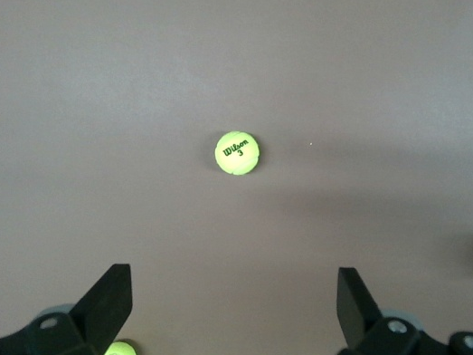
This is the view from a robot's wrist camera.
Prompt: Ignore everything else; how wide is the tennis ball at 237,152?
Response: I'd estimate 6.8 cm.

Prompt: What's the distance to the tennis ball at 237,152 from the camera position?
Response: It's roughly 52.9 cm from the lens.

